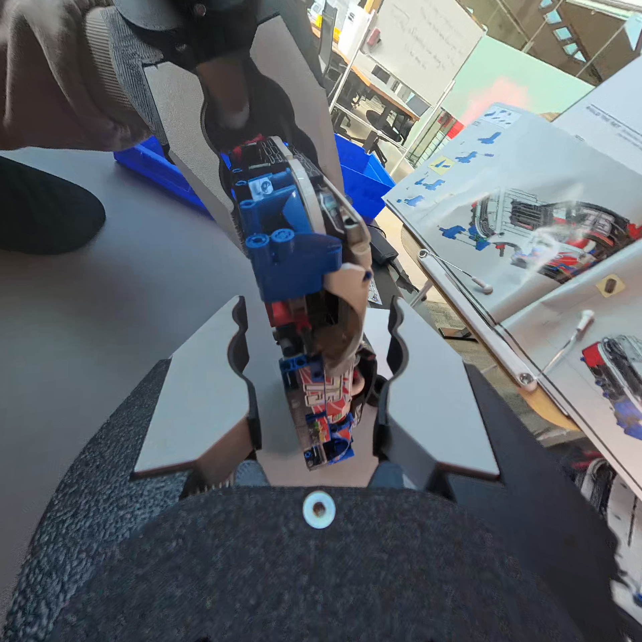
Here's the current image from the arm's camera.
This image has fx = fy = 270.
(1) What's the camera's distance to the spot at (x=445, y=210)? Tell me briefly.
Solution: It's 0.36 m away.
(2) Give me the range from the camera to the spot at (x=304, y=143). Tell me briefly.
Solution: Looks like 0.14 m.
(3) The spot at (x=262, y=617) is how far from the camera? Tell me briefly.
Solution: Roughly 0.04 m from the viewpoint.
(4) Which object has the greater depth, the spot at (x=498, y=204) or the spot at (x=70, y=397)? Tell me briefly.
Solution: The spot at (x=498, y=204), I'd say.
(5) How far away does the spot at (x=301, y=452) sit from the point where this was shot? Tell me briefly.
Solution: 0.30 m.
